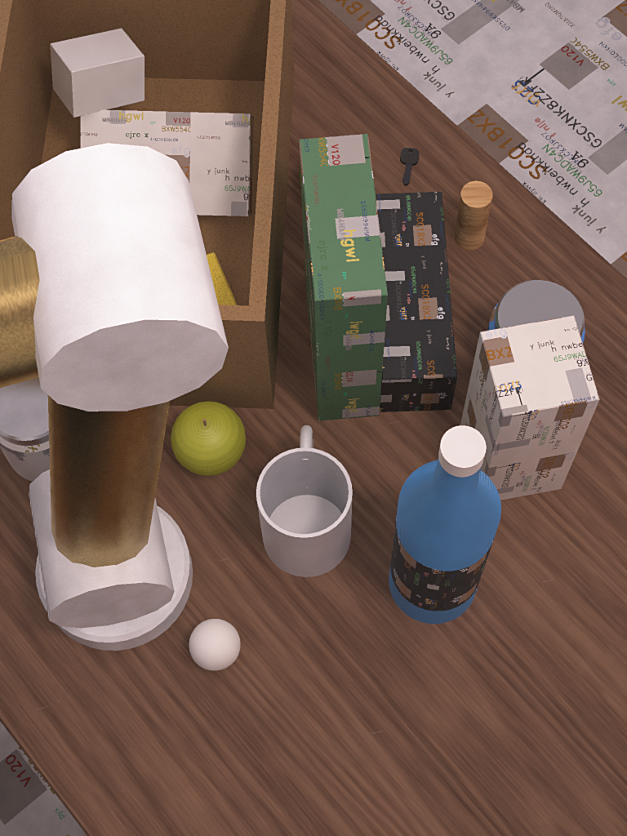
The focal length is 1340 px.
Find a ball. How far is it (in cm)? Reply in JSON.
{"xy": [215, 644], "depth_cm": 109.2}
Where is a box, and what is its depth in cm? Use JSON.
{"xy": [97, 72], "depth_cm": 122.7}
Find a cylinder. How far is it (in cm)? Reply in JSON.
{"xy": [473, 215], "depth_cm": 123.2}
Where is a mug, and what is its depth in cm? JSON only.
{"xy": [305, 507], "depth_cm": 118.0}
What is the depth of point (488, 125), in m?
2.401
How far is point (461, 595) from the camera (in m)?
1.076
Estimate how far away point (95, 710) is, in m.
1.114
